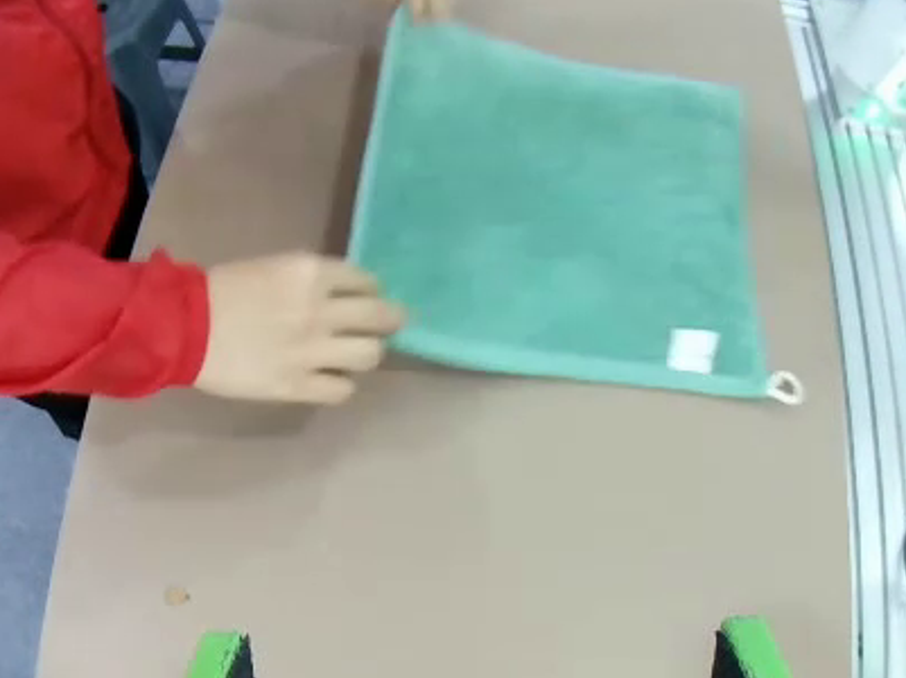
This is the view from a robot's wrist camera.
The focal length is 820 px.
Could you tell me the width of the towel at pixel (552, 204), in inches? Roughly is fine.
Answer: 13 in.
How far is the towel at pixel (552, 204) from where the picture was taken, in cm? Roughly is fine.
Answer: 67 cm.
